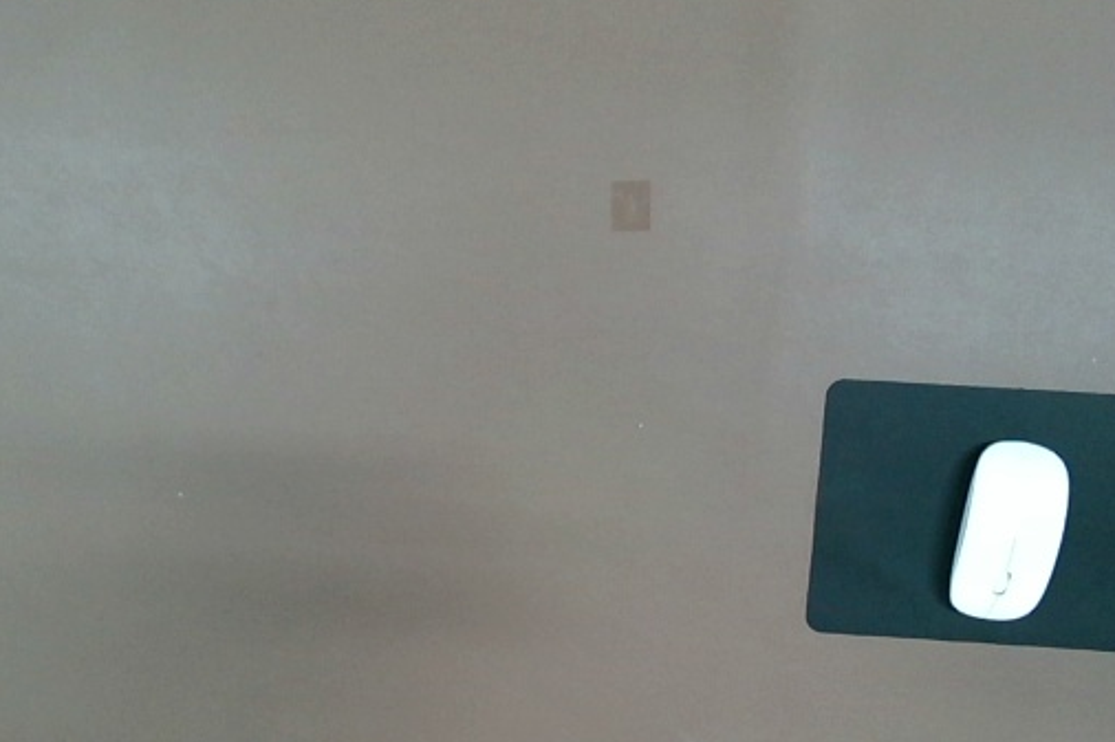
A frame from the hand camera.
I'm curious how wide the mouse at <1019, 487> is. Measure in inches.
2.4 in
